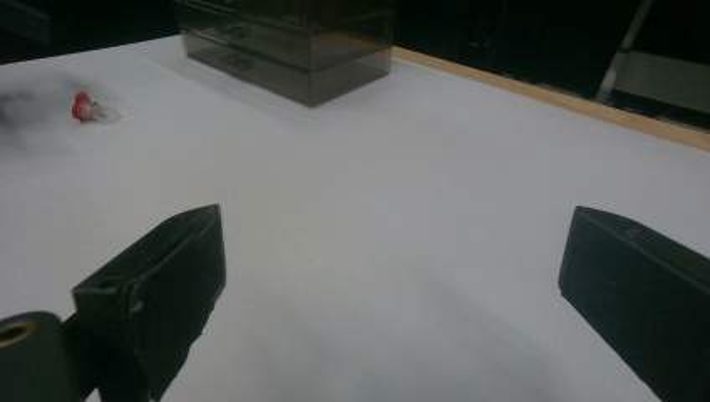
- estimated 3D distance, point (49, 354) to point (519, 315): 18.4 centimeters.
- far object the box vs point (268, 215): The box.
